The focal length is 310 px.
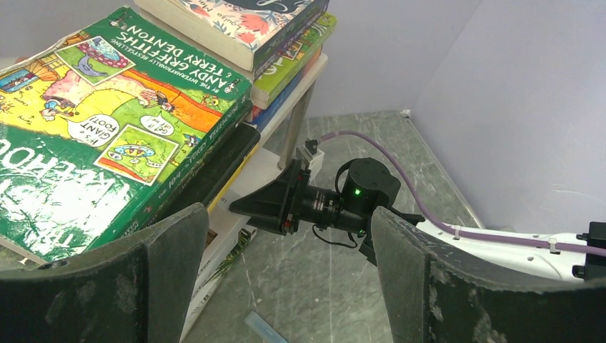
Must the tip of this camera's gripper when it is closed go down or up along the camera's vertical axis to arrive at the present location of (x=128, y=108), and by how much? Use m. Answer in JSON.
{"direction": "up", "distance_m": 0.064}

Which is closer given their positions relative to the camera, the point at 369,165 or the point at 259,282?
the point at 369,165

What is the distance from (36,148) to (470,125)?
2.997 ft

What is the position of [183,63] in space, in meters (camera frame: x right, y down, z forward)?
(-0.102, -0.094, 0.263)

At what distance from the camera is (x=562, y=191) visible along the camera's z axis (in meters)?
0.656

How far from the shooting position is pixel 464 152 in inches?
34.32

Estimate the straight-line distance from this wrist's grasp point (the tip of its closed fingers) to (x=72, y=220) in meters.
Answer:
0.126

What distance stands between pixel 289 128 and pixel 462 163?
567mm

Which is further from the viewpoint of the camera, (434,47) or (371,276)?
(434,47)

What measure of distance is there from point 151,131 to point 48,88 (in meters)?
0.073

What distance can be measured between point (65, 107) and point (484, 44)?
2.892 feet

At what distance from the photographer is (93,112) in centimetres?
21.2

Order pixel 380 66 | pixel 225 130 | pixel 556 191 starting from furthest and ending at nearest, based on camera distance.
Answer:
pixel 380 66 > pixel 556 191 > pixel 225 130

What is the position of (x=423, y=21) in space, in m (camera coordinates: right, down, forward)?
(0.299, -0.375, 0.754)

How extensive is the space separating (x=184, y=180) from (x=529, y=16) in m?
0.804

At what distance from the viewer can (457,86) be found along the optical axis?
0.863 metres

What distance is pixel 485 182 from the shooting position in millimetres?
826

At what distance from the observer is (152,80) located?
24.4 centimetres

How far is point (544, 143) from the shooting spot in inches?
26.49

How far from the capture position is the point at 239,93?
10.50 inches

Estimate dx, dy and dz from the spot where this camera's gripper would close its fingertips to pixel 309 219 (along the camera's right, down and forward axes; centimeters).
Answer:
(1.6, 5.2, 31.3)

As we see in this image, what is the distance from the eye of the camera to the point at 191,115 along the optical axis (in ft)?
0.780

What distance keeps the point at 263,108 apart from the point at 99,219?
191 mm

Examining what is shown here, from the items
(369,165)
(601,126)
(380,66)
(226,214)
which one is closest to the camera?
(369,165)

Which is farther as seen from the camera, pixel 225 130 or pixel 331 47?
pixel 331 47

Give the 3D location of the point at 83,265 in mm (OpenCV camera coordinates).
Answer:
(-53, 22, 75)

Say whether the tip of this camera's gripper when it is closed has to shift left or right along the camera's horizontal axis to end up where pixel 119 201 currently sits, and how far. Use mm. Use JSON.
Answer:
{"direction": "left", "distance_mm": 105}
